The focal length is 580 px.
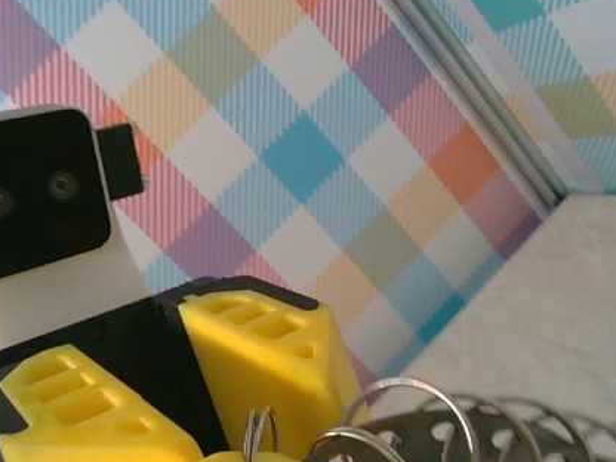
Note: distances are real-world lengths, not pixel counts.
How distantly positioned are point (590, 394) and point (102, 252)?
0.544 m

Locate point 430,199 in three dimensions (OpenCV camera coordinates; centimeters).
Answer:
(17.2, -4.4, 86.2)

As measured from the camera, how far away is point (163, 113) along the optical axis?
72.3cm

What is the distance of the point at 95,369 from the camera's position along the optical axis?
123 mm

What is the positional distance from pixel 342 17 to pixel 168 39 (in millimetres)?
235

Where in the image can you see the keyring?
[542, 461]

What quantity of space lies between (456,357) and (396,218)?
21.1 cm

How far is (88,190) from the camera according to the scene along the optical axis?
6.41 inches

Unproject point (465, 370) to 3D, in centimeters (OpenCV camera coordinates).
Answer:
(18.8, 16.9, 71.6)

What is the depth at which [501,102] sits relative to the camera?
2.803ft

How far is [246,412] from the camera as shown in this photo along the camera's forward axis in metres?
0.140

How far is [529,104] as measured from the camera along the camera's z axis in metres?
0.823

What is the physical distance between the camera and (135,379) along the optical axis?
0.529ft

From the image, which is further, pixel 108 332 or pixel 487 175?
pixel 487 175

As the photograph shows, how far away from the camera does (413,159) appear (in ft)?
2.781

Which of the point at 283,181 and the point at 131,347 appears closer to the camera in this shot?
the point at 131,347

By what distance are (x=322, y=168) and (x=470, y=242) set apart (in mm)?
259

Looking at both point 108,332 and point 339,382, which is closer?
point 339,382
